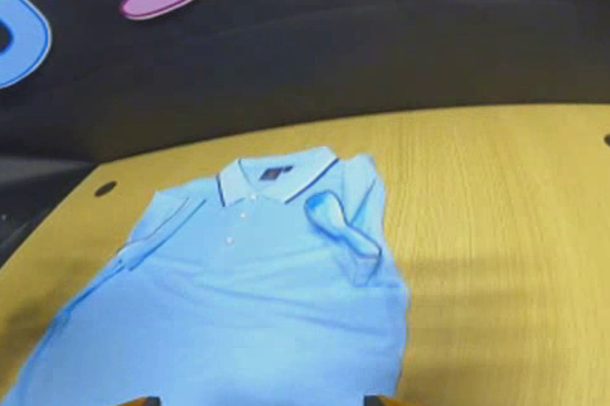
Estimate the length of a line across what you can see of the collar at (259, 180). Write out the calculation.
True size ~ 15.2 cm
Opposite edges: (218, 187), (325, 171)
Size in pixels = sqrt((325 - 218)**2 + (187 - 171)**2) = 108 px
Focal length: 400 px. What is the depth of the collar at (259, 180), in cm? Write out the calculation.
Distance from the camera = focal length * true size / size in pixels = 400 * 15.2 / 108 = 56.3 cm
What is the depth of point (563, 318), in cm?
25.9
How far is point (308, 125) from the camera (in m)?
0.655
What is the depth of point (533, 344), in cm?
25.7
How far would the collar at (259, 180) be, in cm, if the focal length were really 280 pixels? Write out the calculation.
Distance from the camera = focal length * true size / size in pixels = 280 * 15.2 / 108 = 39.4 cm
